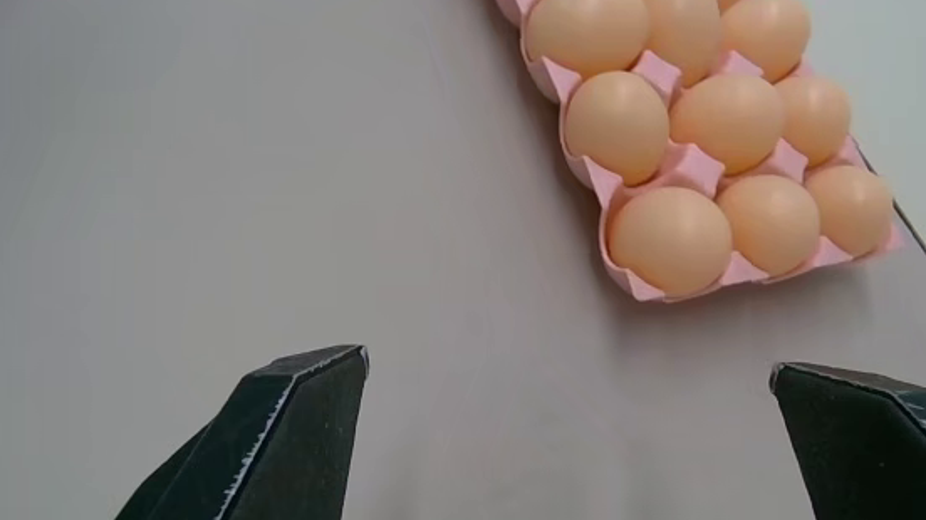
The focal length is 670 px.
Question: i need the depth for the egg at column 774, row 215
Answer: 24.0 cm

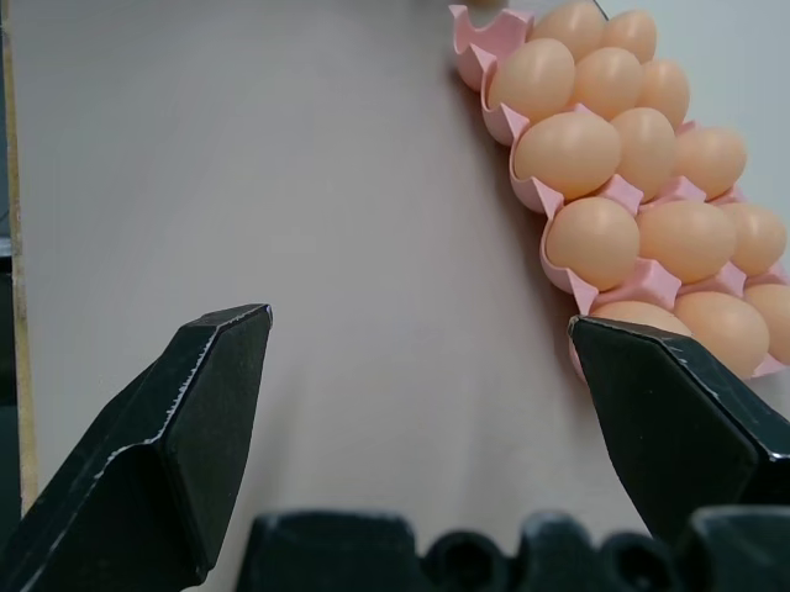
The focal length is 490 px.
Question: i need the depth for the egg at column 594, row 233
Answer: 20.3 cm

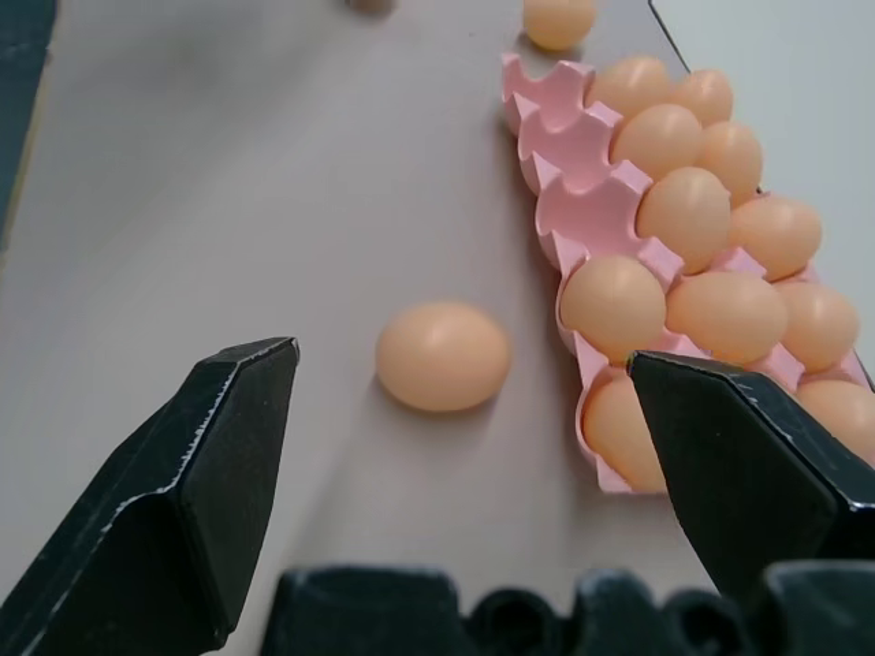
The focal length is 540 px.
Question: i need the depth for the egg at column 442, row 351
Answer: 17.8 cm

